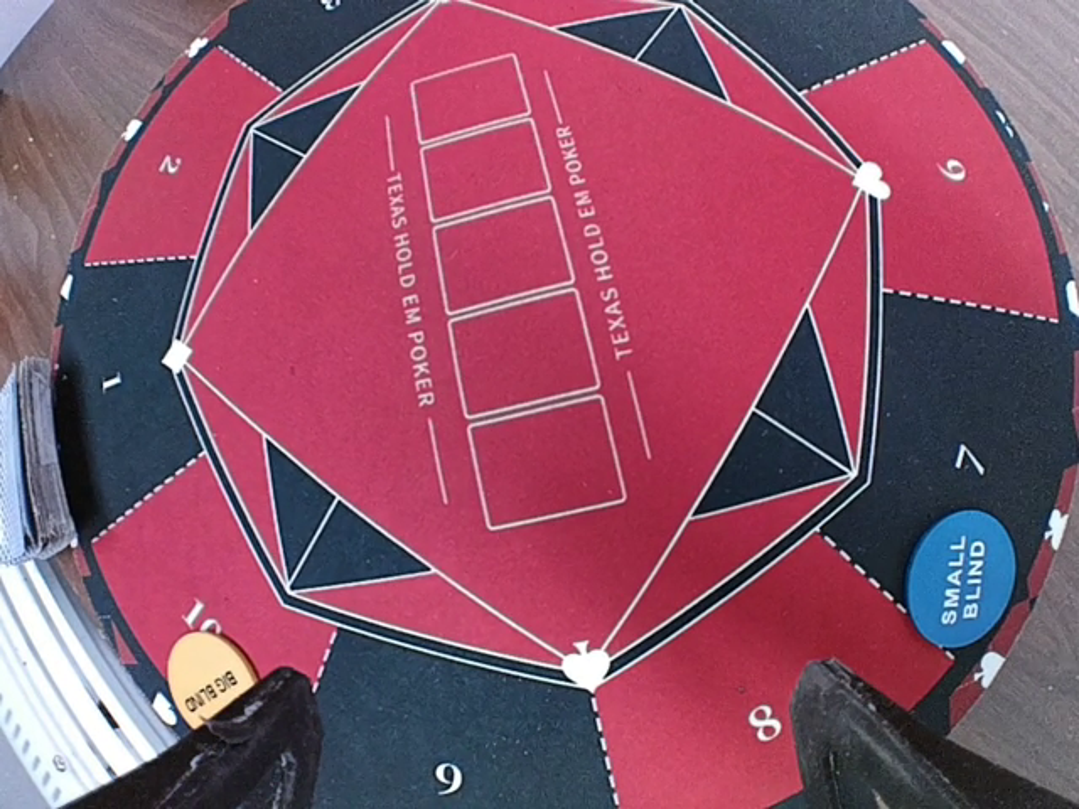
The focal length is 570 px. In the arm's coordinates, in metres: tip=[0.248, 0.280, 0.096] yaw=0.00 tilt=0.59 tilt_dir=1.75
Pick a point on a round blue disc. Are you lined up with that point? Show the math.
Round blue disc: at (961, 573)
Spot straight below the gripper: (586, 616)
Gap right in the picture ≈ 0.132 m
Gap up in the picture ≈ 0.003 m
Picture right, in the arm's axes = (cos(yaw), sin(yaw)) = (cos(0.00), sin(0.00)) = (1.000, 0.000)
Picture up, in the arm's axes = (-sin(yaw), cos(yaw)) = (0.000, 1.000)
Move = gap right * picture right + gap up * picture up = 0.132 * (1.000, 0.000) + 0.003 * (0.000, 1.000) = (0.132, 0.003) m
Goal = tip + move = (0.248, 0.280) + (0.132, 0.003) = (0.380, 0.283) m
Length of the move = sqrt(0.132^2 + 0.003^2) = 0.132 m
Lined up (within 0.02 m)? 0.132 >= 0.02, so no
